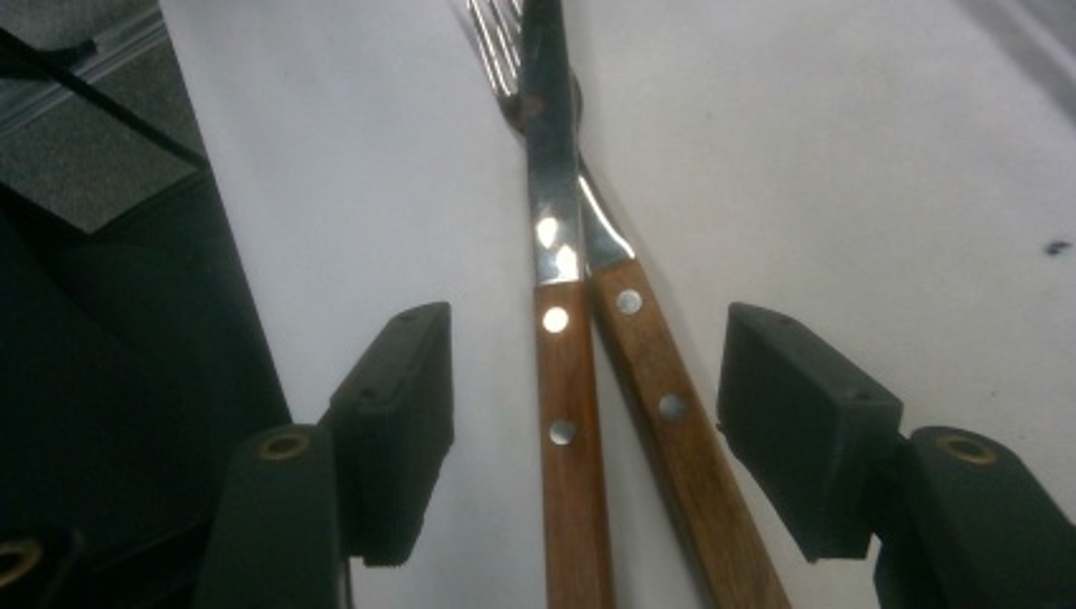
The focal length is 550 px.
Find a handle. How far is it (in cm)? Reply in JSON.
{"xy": [572, 475], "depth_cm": 12.8}
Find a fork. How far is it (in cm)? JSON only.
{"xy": [711, 513], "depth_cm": 12.2}
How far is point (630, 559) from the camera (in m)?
0.132
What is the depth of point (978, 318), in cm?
13.2
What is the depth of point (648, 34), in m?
0.164
